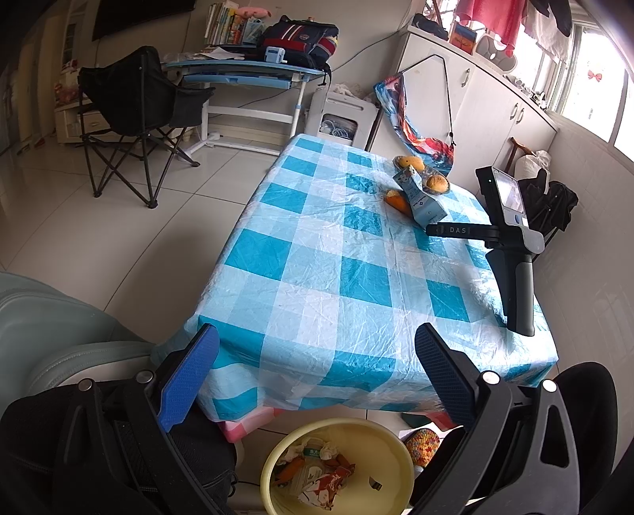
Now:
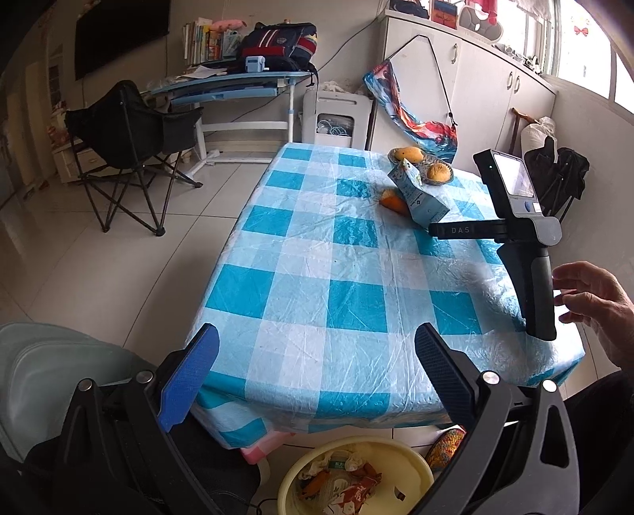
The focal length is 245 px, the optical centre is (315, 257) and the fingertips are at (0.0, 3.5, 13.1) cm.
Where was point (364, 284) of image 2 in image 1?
[371, 264]
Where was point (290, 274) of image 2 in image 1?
[306, 246]
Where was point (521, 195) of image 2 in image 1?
[513, 209]
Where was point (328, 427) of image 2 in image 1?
[320, 402]
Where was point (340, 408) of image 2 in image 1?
[351, 369]
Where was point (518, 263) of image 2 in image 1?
[504, 267]
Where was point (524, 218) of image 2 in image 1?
[514, 226]
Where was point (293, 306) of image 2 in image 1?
[309, 273]
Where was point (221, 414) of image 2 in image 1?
[224, 377]
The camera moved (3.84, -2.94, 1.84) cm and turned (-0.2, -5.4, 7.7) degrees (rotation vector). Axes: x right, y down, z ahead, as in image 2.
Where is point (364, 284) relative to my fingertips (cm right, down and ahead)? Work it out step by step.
Match in image 1: (371, 264)
Lens distortion: small
Without the rotation = (371, 264) rotated by (0.2, 5.4, -7.7) degrees = (396, 254)
Disparity in x = 396 − 364 = 32 px
Pixels from centre = 396 − 315 = 81 px
Depth = (focal length × move right − pixels from centre × move ahead) ÷ disparity = (245 × 3.84 − 81 × 1.84) ÷ 32 = (940.8 − 149.04) ÷ 32 = 791.76 ÷ 32 = 24.7 cm
Right of the camera = (x − centre x) × depth ÷ focal length = (364 − 315) × 24.7 ÷ 245 = 4.9 cm
Down from the camera = (y − centre y) × depth ÷ focal length = (284 − 257) × 24.7 ÷ 245 = 2.7 cm
From the fingertips = (right, down, depth) − fingertips = (4.9, 2.7, 24.7) − (0.0, 3.5, 13.1) = (4.9, -0.8, 11.6) cm
Is that point where the fingertips would close? no
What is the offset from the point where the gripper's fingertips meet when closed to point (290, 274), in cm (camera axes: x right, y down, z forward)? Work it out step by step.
Match in image 1: (306, 246)
Lens distortion: small
Without the rotation = (306, 246) rotated by (0.2, 5.4, -7.7) degrees = (328, 245)
Disparity in x = 328 − 290 = 38 px
Pixels from centre = 328 − 315 = 13 px
Depth = (focal length × move right − pixels from centre × move ahead) ÷ disparity = (245 × 3.84 − 13 × 1.84) ÷ 38 = (940.8 − 23.92) ÷ 38 = 916.88 ÷ 38 = 24.1 cm
Right of the camera = (x − centre x) × depth ÷ focal length = (290 − 315) × 24.1 ÷ 245 = -2.5 cm
Down from the camera = (y − centre y) × depth ÷ focal length = (274 − 257) × 24.1 ÷ 245 = 1.7 cm
From the fingertips = (right, down, depth) − fingertips = (-2.5, 1.7, 24.1) − (0.0, 3.5, 13.1) = (-2.5, -1.8, 11.0) cm
Is that point where the fingertips would close? no
